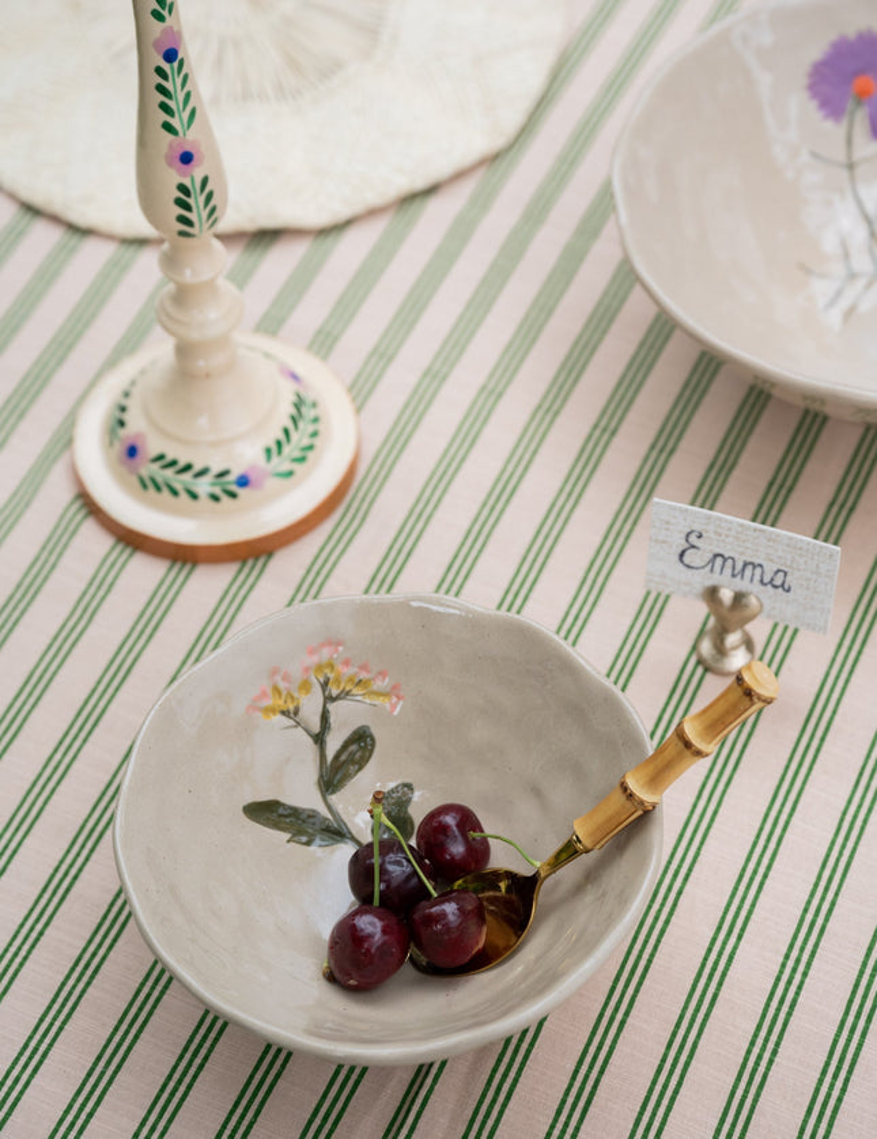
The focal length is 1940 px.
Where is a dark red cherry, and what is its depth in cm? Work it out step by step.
Position in the image: (389, 875)
Edge pixels: (348, 862), (427, 889)
Size in pixels = sqrt((427 - 348)^2 + (889 - 862)^2) = 83 px
Actual size ≈ 2.4 cm
Distance from the camera = focal length * actual size / size in pixels = 1940 * 2.4 / 83 = 56.1 cm
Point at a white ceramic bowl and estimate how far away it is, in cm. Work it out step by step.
Position in the image: (437, 742)
Edge pixels: (127, 885), (649, 746)
Size in pixels = sqrt((649 - 127)^2 + (885 - 746)^2) = 540 px
Actual size ≈ 16.2 cm
Distance from the camera = focal length * actual size / size in pixels = 1940 * 16.2 / 540 = 58.2 cm
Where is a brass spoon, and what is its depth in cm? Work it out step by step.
Position in the image: (609, 816)
Edge pixels: (433, 973), (770, 672)
Size in pixels = sqrt((770 - 433)^2 + (973 - 672)^2) = 452 px
Actual size ≈ 12.7 cm
Distance from the camera = focal length * actual size / size in pixels = 1940 * 12.7 / 452 = 54.5 cm
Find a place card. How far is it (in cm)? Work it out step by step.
Position in the image: (743, 563)
Edge pixels: (651, 534), (834, 591)
Size in pixels = sqrt((834 - 651)^2 + (591 - 534)^2) = 192 px
Actual size ≈ 5.9 cm
Distance from the camera = focal length * actual size / size in pixels = 1940 * 5.9 / 192 = 59.6 cm
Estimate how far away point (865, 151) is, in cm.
75.7
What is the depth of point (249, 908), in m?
0.576
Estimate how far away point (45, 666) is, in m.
0.689
